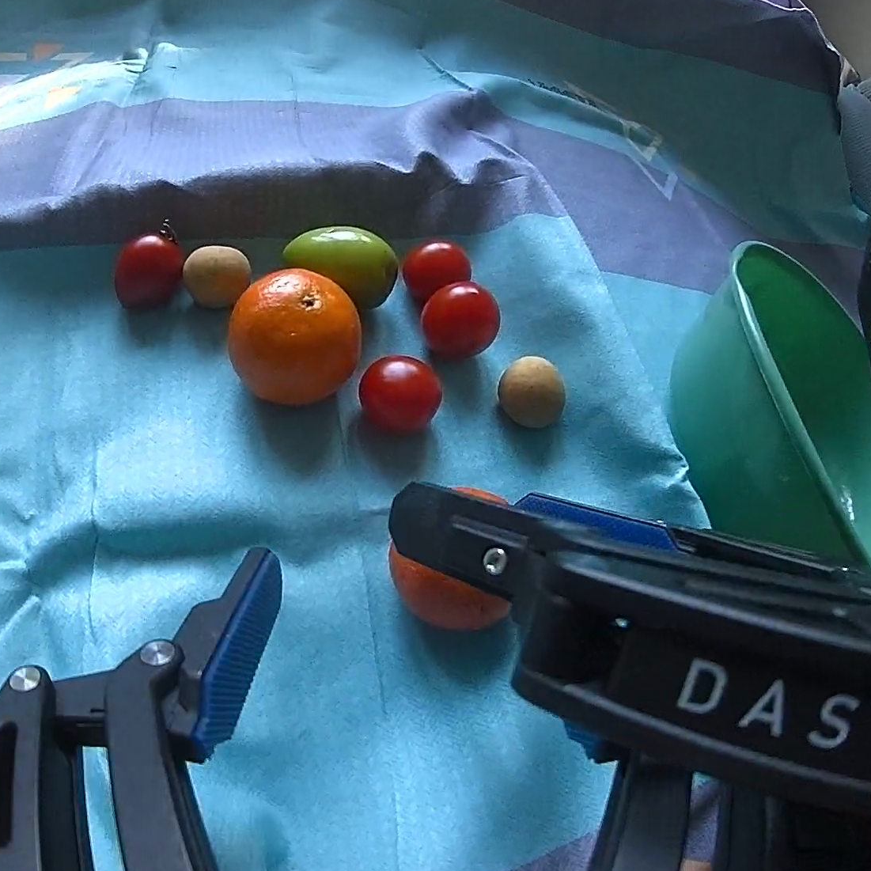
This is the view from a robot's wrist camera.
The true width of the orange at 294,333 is 4.2 centimeters.
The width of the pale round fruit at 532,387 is 2.6 centimeters.
